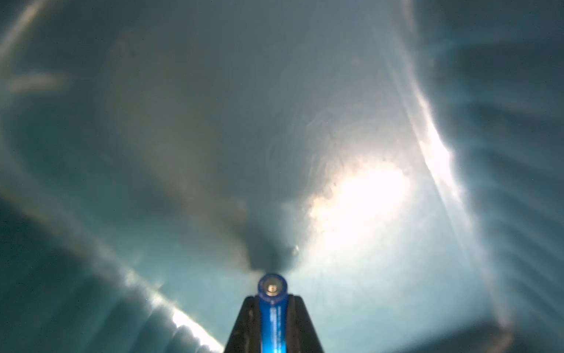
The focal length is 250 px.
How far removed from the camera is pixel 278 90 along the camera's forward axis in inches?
2.99

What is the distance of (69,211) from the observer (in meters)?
0.096

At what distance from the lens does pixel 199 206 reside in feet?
0.315

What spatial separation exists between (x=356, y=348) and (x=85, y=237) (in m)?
0.139

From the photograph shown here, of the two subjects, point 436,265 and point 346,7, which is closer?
point 346,7

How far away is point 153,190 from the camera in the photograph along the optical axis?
0.093m

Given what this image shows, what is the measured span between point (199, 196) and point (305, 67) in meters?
0.058

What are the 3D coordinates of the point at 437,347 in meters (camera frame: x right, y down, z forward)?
(0.081, 0.083, 0.133)

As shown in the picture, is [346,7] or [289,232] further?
[289,232]

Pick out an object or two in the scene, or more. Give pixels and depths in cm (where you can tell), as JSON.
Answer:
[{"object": "slim blue battery", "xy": [273, 332], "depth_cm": 9.1}, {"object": "dark teal storage box", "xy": [540, 121]}]

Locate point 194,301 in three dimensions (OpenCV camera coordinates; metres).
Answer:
(-0.042, 0.056, 0.120)

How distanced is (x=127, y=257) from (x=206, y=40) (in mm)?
91

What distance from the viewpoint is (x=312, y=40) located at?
7.0 centimetres

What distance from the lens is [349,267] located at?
0.110 meters

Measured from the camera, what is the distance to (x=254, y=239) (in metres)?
0.103

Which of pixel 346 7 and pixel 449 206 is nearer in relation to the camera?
pixel 346 7

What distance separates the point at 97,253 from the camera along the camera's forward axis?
0.103 meters

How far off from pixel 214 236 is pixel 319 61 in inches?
2.91
